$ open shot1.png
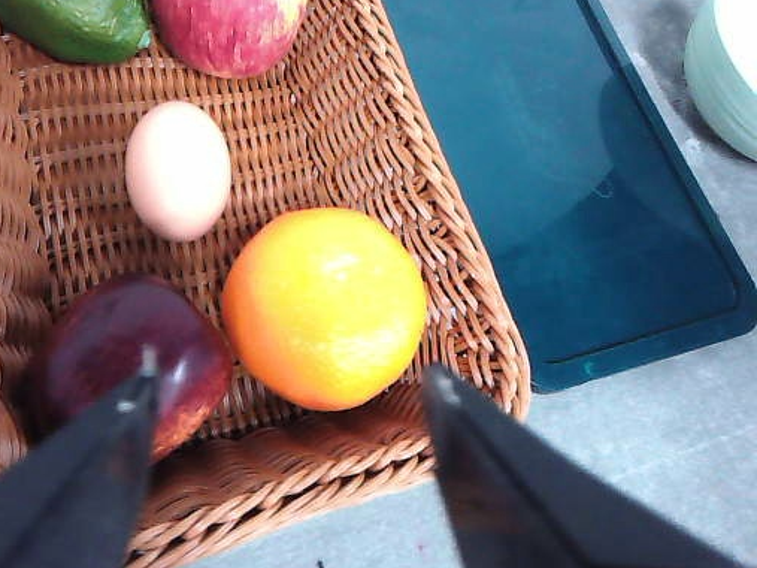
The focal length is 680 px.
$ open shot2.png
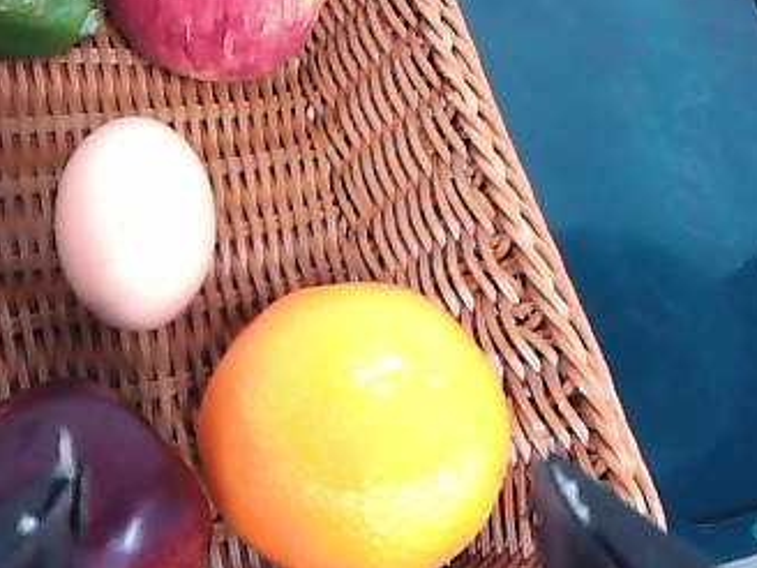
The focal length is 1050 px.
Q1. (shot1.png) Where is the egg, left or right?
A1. left

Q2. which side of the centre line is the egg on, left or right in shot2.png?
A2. left

